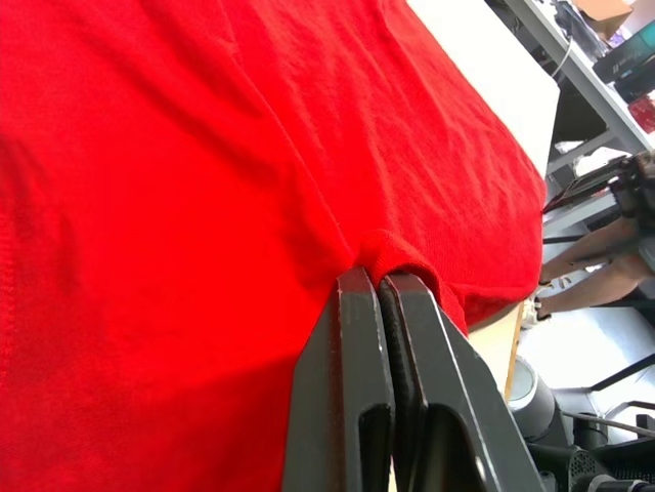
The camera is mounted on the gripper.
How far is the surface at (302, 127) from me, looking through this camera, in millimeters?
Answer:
206 mm
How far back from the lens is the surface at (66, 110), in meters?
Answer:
0.142 m
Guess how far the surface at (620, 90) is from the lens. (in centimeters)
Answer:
110.3 cm
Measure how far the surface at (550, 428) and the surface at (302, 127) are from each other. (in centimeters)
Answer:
38.3 cm
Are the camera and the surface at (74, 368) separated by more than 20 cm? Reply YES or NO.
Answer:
NO
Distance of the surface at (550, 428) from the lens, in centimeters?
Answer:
39.2 cm
